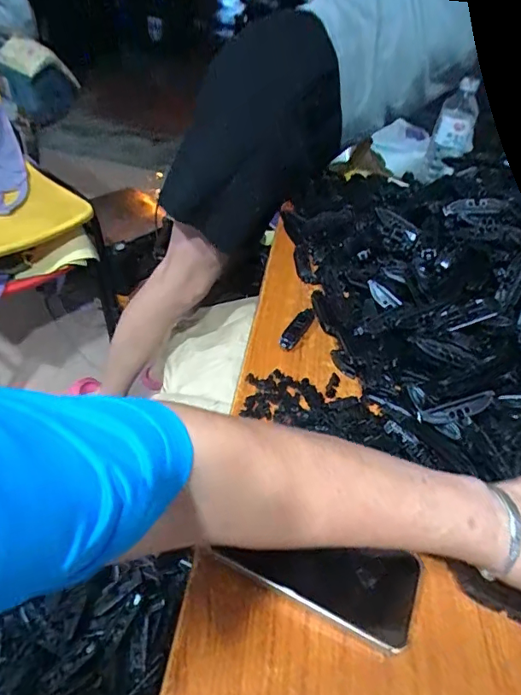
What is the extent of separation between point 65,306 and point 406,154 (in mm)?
1182

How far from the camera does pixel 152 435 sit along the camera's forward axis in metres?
0.250

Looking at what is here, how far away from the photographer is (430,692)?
0.347 metres

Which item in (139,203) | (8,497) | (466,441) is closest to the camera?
(8,497)

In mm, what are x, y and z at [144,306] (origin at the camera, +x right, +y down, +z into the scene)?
(-212, -76, 918)

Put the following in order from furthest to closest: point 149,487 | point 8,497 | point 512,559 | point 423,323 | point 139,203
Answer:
point 139,203 → point 423,323 → point 512,559 → point 149,487 → point 8,497

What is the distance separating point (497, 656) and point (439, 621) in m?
0.045

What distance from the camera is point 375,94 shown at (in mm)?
861

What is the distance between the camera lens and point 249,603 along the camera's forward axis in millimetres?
370

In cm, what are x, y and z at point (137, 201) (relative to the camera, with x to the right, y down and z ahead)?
(-41.8, -49.6, 170.5)

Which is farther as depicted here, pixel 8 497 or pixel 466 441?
pixel 466 441

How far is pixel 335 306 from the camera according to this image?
25.85 inches

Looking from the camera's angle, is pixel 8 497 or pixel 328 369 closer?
pixel 8 497

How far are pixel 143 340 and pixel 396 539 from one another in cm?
73.4

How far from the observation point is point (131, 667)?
0.626 metres

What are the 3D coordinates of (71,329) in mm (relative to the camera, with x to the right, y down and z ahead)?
(-562, -55, 1488)

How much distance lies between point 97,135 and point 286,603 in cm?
258.6

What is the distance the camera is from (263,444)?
0.918 ft

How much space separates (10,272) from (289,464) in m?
1.015

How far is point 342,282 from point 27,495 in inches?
22.32

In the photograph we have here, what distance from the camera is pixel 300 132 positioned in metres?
0.887

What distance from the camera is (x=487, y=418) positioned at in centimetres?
49.8

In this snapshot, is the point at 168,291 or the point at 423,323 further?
the point at 168,291
